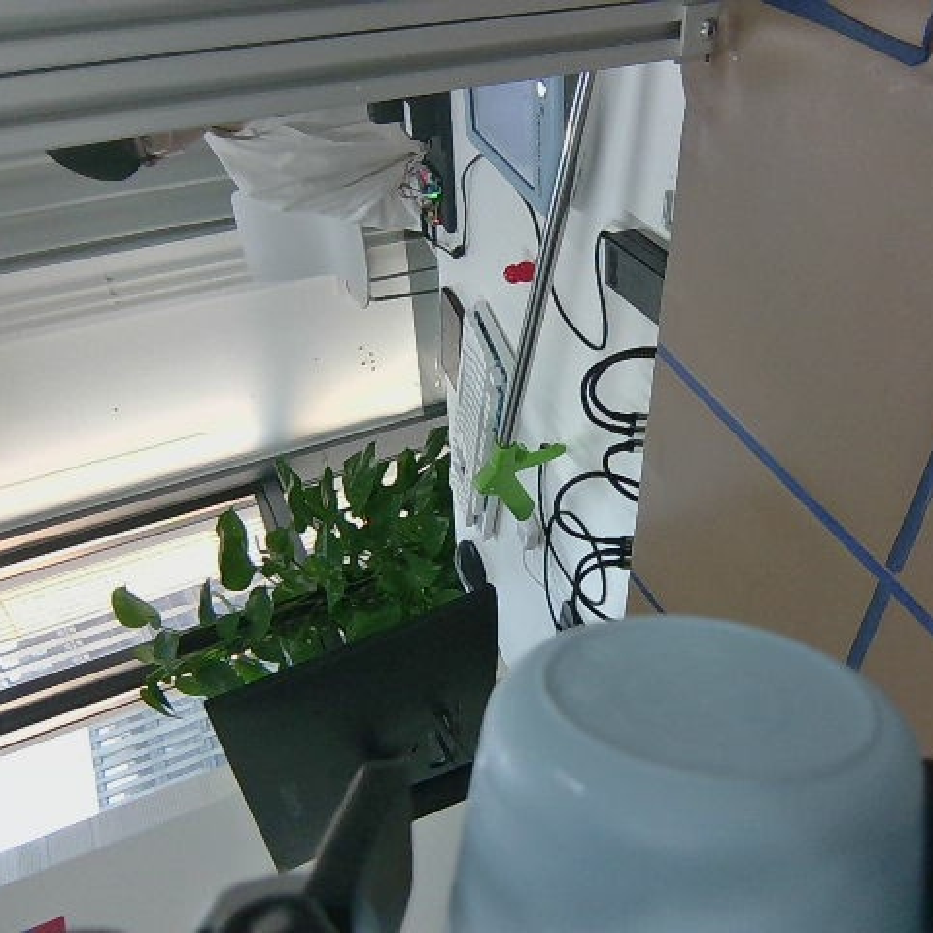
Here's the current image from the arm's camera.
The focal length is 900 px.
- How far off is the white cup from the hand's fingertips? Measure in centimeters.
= 2.4
